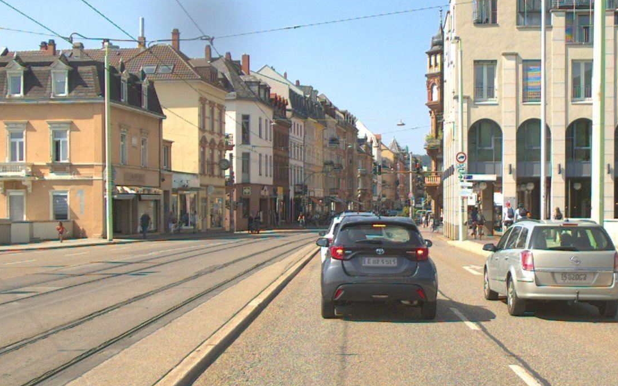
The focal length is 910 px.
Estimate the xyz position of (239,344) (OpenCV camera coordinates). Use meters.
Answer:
(-0.81, 1.68, 10.69)

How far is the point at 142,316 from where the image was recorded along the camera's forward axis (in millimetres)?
13323

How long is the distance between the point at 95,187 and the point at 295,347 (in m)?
48.2

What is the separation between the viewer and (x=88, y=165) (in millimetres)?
57047

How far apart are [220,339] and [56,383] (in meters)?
2.81

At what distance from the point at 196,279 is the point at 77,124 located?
38.5 m

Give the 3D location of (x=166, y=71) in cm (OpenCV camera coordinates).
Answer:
(-1221, -990, 7970)

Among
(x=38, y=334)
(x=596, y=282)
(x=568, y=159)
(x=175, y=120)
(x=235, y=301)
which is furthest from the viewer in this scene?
(x=175, y=120)

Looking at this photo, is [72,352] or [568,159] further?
[568,159]

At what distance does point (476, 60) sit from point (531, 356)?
45161mm

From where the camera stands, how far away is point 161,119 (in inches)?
2652

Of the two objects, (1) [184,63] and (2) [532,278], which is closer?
(2) [532,278]

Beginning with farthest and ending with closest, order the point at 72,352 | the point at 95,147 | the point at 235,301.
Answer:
the point at 95,147, the point at 235,301, the point at 72,352

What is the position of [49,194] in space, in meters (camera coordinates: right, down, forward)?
(-15.91, 0.12, 57.50)

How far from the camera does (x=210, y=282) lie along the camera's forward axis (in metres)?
20.2

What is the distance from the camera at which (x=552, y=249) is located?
43.2 feet

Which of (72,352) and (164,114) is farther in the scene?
(164,114)

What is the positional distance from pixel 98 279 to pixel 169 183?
47899 millimetres

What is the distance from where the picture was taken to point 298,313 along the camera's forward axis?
14233 mm

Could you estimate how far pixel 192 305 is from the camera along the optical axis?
1497 cm

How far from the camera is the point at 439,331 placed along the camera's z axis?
12.1m

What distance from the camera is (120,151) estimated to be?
6002 cm

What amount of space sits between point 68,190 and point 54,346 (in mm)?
48468
